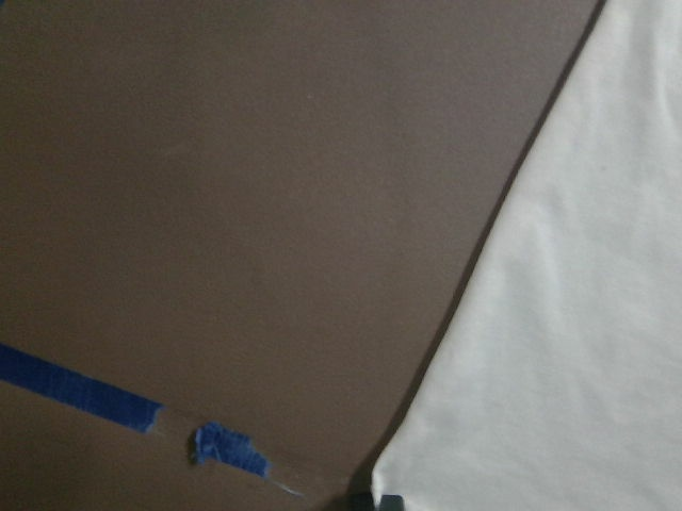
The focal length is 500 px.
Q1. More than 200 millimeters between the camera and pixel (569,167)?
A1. no

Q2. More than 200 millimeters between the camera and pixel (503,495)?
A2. no

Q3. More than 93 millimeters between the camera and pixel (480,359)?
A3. yes

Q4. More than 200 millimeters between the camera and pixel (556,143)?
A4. no

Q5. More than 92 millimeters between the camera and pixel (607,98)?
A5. yes

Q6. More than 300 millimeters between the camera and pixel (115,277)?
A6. no

